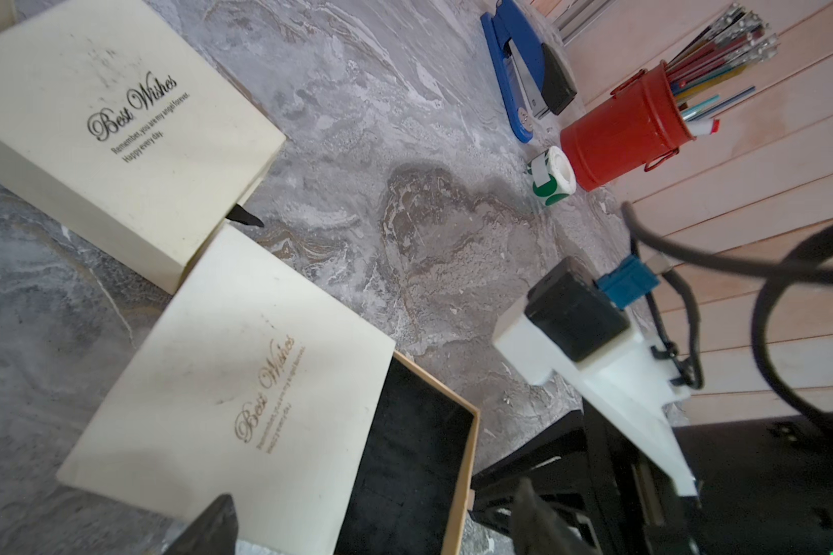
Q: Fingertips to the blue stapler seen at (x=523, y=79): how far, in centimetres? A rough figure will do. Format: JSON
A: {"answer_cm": 43}
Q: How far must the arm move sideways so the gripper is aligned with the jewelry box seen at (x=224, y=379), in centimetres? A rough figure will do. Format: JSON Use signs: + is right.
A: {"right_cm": -5}
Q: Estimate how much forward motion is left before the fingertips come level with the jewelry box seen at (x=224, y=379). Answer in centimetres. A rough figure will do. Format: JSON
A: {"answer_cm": 3}
